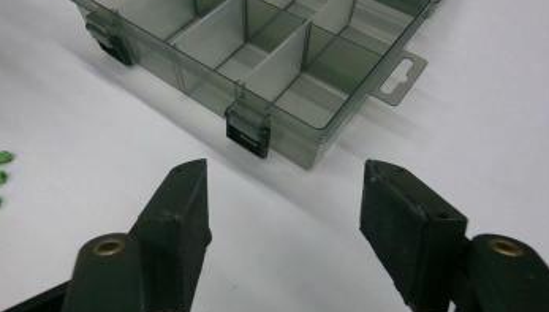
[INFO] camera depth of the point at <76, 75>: 22.7 centimetres
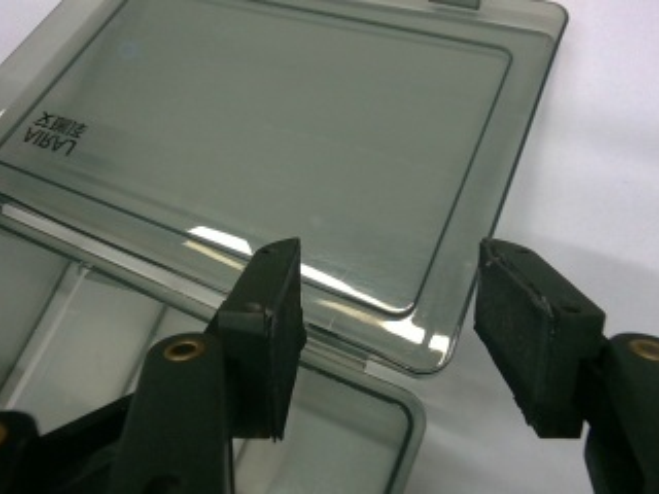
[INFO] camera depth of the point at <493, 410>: 12.9 centimetres
